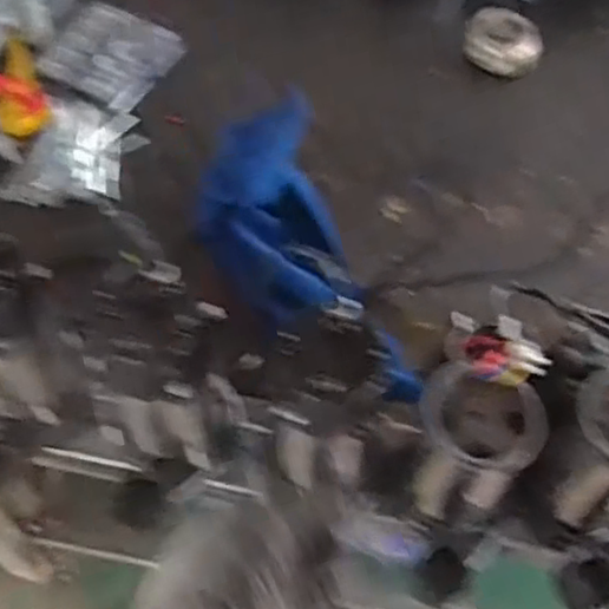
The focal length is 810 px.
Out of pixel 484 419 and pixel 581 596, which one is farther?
pixel 581 596

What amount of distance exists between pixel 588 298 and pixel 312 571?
0.62 meters

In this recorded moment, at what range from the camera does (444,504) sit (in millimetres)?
762

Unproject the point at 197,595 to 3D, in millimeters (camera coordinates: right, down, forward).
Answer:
(-55, 151, 429)

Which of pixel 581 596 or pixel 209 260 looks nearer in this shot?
pixel 581 596

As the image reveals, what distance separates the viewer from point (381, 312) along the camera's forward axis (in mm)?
907

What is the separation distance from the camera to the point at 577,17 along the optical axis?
48.58 inches

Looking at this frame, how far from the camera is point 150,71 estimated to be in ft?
3.56

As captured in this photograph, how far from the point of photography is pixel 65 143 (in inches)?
40.33

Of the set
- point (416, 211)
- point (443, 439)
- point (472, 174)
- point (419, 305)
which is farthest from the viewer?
point (472, 174)

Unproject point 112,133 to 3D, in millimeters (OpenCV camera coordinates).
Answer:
(-251, -224, 1048)

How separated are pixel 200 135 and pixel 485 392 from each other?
1.767ft

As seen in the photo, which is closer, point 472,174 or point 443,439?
point 443,439

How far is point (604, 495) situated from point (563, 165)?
46.1 centimetres

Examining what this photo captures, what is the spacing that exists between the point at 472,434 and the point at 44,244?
49.2 cm

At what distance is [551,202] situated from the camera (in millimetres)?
1052

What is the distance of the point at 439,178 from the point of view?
43.73 inches

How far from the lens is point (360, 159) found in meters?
1.10

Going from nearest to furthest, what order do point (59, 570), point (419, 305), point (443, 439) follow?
point (443, 439)
point (419, 305)
point (59, 570)

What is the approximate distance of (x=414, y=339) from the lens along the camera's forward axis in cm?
88.5

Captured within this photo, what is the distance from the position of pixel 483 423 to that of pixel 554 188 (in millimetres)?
488

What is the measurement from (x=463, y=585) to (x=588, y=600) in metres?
0.12

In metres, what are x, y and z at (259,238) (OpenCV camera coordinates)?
(-0.052, -0.075, 0.916)
